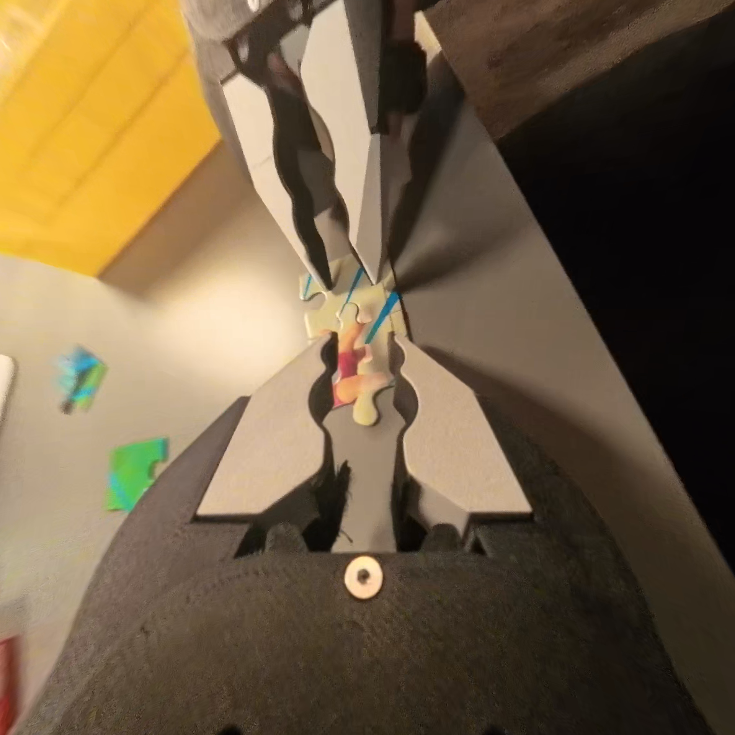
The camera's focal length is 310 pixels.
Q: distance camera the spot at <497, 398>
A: around 0.138 meters
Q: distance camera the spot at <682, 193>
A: around 0.134 meters
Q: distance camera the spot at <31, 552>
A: around 0.252 meters
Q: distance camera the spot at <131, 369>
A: around 0.249 meters
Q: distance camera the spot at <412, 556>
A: around 0.053 meters
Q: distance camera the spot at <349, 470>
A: around 0.158 meters
